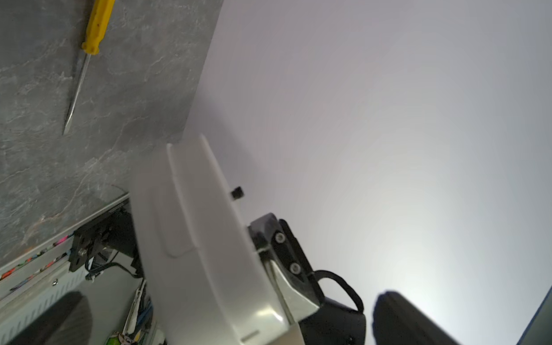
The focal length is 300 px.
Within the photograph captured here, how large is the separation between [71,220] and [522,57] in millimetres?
943

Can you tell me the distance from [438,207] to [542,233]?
231 millimetres

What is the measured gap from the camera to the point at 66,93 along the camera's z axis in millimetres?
283

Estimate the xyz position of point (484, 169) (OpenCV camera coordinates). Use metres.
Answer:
(0.469, -0.013, 0.785)

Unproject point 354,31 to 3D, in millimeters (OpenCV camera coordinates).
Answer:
(179, -312, 714)

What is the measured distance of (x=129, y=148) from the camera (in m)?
0.472

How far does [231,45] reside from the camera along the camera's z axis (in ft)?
2.299

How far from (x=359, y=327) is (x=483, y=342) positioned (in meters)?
0.807

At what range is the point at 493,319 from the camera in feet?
2.832

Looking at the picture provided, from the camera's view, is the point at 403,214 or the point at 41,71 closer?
the point at 41,71

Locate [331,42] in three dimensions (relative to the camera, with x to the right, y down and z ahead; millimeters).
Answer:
(128, -291, 716)

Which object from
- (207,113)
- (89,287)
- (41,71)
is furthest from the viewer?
(207,113)

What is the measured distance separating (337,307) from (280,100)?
54.7cm

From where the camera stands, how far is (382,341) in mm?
101

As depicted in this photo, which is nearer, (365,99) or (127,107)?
(127,107)

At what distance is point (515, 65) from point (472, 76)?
0.088 meters

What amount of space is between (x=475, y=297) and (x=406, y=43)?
59.9cm

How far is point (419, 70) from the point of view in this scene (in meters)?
0.736

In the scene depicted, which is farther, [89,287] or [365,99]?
[365,99]

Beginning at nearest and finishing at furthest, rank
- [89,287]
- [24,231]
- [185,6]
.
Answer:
1. [24,231]
2. [185,6]
3. [89,287]

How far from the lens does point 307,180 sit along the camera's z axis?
31.07 inches

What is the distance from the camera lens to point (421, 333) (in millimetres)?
84

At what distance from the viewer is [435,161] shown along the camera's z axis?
779mm
